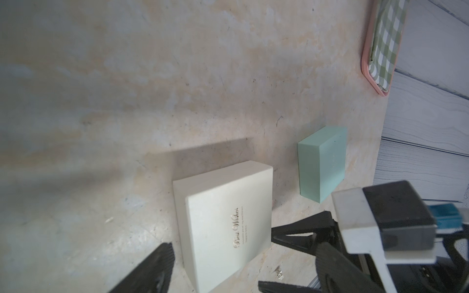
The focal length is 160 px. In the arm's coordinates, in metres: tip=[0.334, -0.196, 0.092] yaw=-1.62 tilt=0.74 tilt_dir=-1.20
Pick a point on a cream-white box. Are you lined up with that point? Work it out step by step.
Cream-white box: at (223, 198)
Where the gripper would land if it went straight down: (204, 215)
Error right in the image ≈ 0.018 m
Error up in the image ≈ 0.009 m
Image right, in the arm's axes = (cos(yaw), sin(yaw)) = (cos(-1.62), sin(-1.62)) = (-0.049, -0.999)
Image up, in the arm's axes = (-sin(yaw), cos(yaw)) = (0.999, -0.049)
Move = error right × image right + error up × image up = 0.018 × (-0.049, -0.999) + 0.009 × (0.999, -0.049) = (0.008, -0.018) m
Goal = tip + move = (0.334, -0.196) + (0.008, -0.018) = (0.342, -0.214) m
Length of the move = √(0.008² + (-0.018)²) = 0.01970 m
Lined up (within 0.02 m)? 0.01970 < 0.02, so yes
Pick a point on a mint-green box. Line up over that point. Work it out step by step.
Mint-green box: at (321, 149)
Where the gripper would land if it went straight down: (204, 215)
Error right in the image ≈ 0.185 m
Error up in the image ≈ 0.031 m
Image right, in the arm's axes = (cos(yaw), sin(yaw)) = (cos(-1.62), sin(-1.62)) = (-0.049, -0.999)
Image up, in the arm's axes = (-sin(yaw), cos(yaw)) = (0.999, -0.049)
Move = error right × image right + error up × image up = 0.185 × (-0.049, -0.999) + 0.031 × (0.999, -0.049) = (0.022, -0.186) m
Goal = tip + move = (0.334, -0.196) + (0.022, -0.186) = (0.356, -0.382) m
Length of the move = √(0.022² + (-0.186)²) = 0.187 m
Already lined up (within 0.02 m)? 0.187 ≥ 0.02, so no
